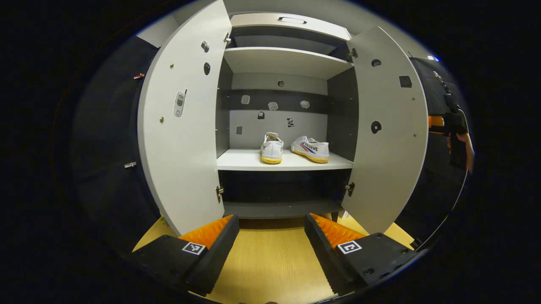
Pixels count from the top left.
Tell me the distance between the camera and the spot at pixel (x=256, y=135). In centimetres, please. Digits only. 64.2
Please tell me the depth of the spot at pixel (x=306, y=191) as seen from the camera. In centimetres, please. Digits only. 57.3
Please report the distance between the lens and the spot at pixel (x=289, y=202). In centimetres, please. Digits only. 48.9
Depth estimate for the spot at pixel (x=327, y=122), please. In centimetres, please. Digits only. 64.0
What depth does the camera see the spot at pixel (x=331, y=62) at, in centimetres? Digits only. 36.1
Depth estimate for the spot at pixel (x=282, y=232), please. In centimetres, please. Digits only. 45.5
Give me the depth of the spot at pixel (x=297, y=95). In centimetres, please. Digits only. 60.9
